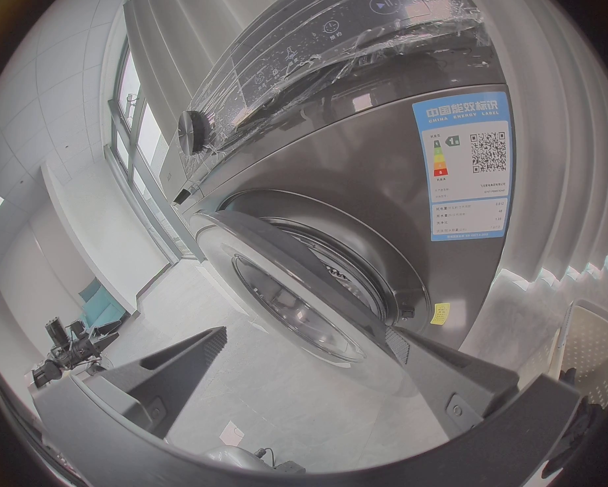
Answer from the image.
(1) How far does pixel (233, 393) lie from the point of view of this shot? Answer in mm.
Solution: 616 mm.
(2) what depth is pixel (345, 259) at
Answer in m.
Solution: 0.21 m.
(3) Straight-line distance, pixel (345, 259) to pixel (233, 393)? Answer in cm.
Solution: 90 cm.
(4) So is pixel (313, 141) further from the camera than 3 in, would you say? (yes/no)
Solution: Yes.
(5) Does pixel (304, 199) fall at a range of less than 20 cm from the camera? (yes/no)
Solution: Yes.
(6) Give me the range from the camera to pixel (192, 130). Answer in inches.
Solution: 6 in.
